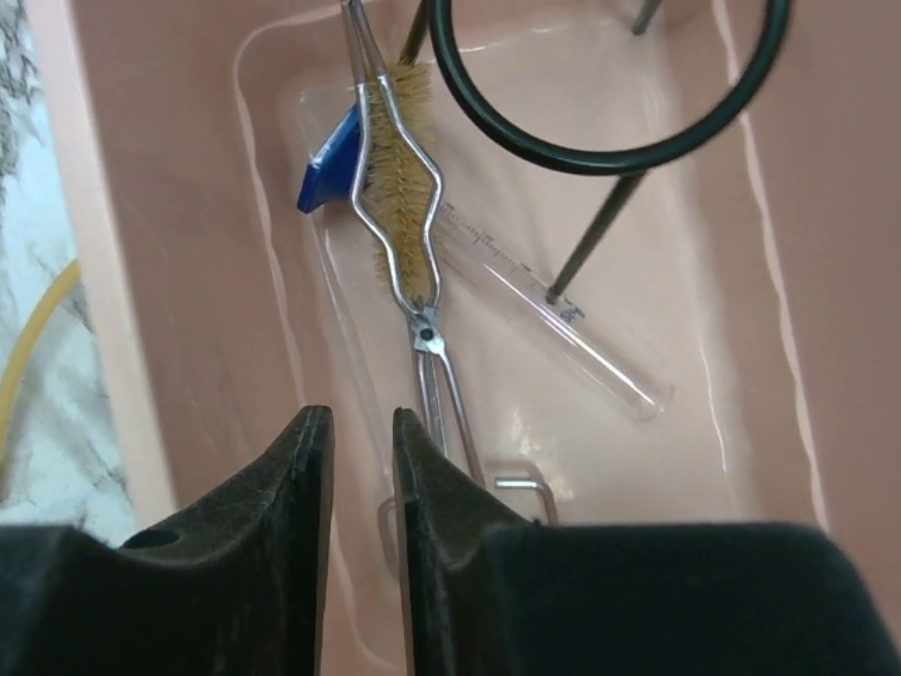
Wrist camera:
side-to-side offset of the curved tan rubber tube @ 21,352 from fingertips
0.159 meters to the left or so.

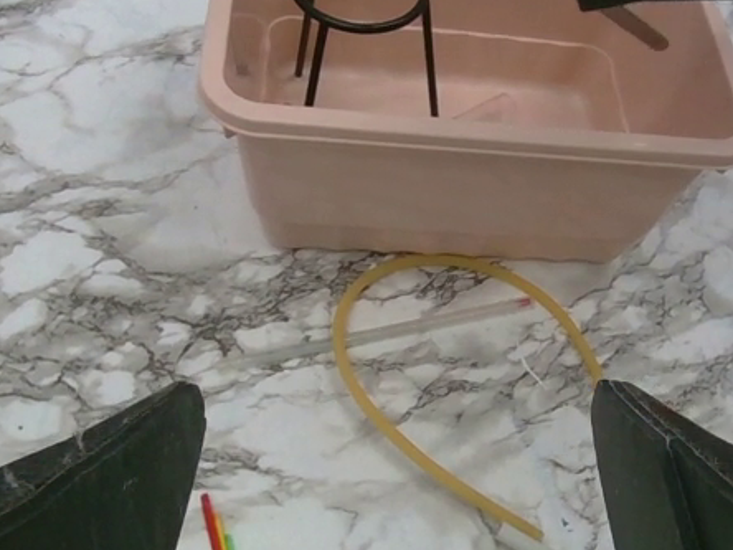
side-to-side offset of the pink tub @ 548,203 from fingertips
0.075 meters to the right or so.

